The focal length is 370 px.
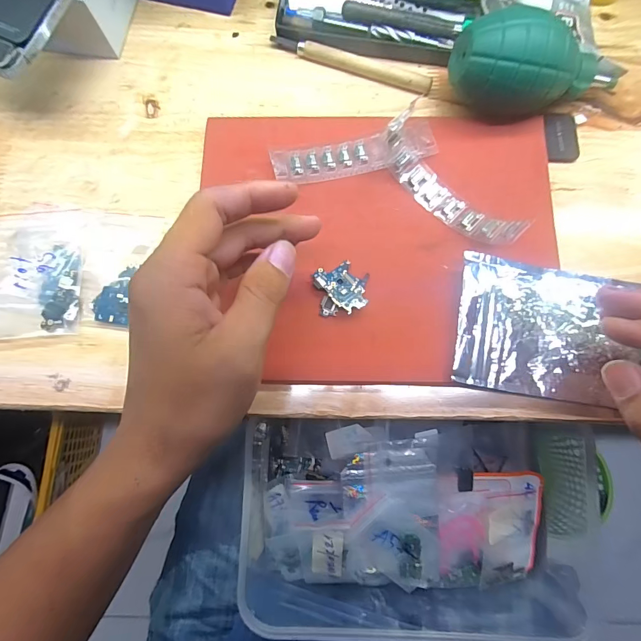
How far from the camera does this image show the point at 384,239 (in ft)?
0.837

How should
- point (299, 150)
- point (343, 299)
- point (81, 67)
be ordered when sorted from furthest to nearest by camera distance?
1. point (81, 67)
2. point (299, 150)
3. point (343, 299)

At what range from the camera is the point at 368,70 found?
0.281m

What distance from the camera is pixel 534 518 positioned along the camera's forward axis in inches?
12.22

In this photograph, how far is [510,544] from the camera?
0.305 metres

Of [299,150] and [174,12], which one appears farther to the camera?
[174,12]

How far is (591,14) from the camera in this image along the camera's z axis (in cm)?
29.2

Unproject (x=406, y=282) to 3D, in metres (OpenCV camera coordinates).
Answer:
(0.058, -0.026, 0.246)

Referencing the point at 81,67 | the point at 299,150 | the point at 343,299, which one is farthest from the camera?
the point at 81,67

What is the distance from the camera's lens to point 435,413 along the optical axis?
0.773 feet

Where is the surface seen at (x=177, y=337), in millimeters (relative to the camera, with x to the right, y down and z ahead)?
(-58, 7, 148)

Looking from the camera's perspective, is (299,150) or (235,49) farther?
(235,49)

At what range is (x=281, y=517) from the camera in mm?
303

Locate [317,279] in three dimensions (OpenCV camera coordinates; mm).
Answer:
(-2, -27, 242)

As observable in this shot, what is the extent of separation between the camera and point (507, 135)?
0.273 meters

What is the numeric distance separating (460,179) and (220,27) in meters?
0.230

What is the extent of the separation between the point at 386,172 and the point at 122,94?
213mm

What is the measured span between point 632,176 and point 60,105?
0.431 metres

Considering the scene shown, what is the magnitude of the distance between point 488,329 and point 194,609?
340 millimetres

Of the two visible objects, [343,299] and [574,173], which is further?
[574,173]

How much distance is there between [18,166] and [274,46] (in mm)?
216

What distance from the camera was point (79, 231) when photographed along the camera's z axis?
0.848 feet

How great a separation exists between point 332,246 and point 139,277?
134 millimetres
